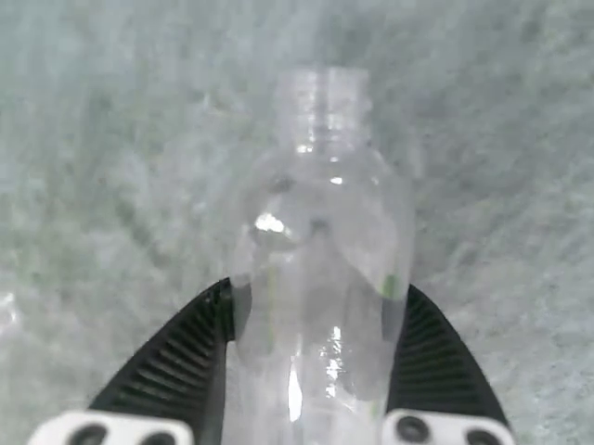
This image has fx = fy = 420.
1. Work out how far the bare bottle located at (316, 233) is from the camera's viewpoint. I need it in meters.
0.111 meters.
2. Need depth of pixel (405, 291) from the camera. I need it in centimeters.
11.7 centimeters.
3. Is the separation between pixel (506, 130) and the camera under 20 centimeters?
Yes.
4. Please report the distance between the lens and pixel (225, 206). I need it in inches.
4.5 inches.
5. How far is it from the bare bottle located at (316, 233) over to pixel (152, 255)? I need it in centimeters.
5.0 centimeters.
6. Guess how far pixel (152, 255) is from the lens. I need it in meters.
0.124 meters.
